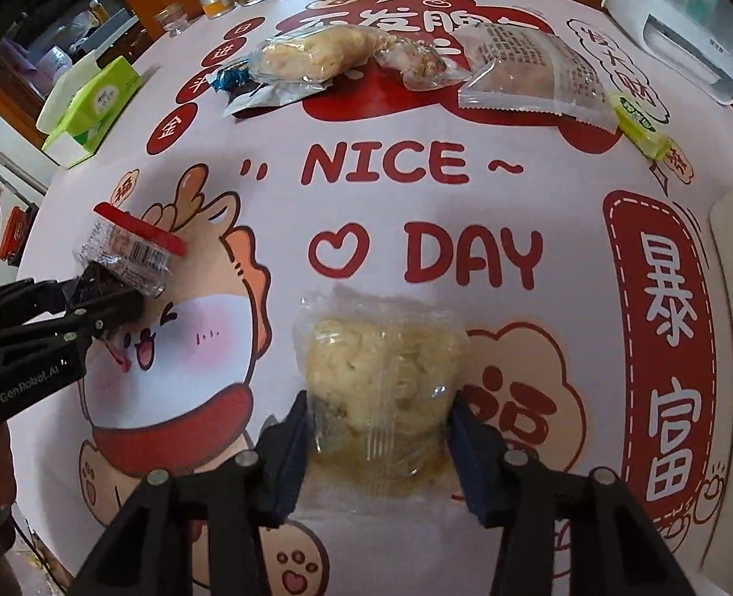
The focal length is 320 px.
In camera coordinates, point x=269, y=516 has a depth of 60 millimetres.
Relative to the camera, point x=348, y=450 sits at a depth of 102 millimetres.
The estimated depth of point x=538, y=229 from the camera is 137 millimetres.
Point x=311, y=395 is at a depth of 106 millimetres.
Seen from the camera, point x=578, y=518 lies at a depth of 53 millimetres.
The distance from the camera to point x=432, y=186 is 150 millimetres.
